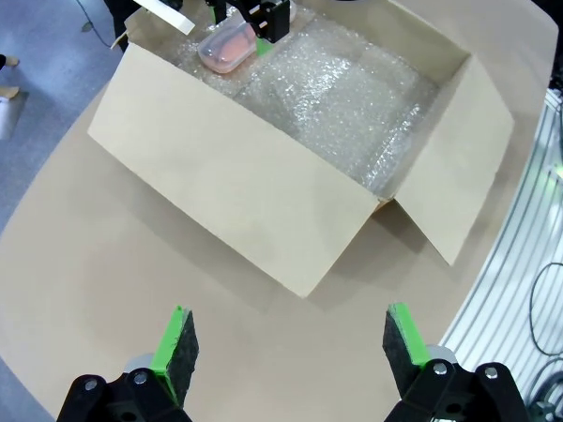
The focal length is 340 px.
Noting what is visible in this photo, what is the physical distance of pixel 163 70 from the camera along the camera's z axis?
0.34m

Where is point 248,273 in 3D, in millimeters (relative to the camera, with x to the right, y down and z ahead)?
(-40, 74, 400)

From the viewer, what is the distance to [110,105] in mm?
373

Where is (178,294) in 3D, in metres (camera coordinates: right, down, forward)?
(-0.125, 0.102, 0.392)

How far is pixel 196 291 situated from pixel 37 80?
180.7 centimetres

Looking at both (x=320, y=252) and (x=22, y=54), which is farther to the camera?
(x=22, y=54)

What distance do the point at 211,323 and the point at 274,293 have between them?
0.08 m

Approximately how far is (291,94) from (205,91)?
139 millimetres

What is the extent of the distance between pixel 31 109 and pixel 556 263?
7.148ft

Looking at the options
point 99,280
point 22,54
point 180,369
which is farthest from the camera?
point 22,54

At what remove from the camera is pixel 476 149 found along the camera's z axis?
354 millimetres

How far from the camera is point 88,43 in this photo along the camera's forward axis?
1.48 meters

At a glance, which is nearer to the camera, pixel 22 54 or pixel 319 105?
pixel 319 105

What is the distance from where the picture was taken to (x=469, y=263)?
0.41 metres

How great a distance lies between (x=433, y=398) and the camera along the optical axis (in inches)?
2.99

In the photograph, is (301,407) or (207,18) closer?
(301,407)

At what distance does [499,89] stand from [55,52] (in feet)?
6.66

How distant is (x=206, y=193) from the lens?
356 millimetres

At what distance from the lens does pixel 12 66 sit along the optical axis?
1443mm

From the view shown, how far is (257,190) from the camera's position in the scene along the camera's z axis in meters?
0.34

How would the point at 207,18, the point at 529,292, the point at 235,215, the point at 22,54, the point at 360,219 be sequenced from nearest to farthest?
the point at 360,219 < the point at 235,215 < the point at 207,18 < the point at 529,292 < the point at 22,54

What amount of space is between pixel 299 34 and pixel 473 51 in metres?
0.31

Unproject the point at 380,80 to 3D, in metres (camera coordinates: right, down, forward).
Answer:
(0.141, -0.187, 0.447)
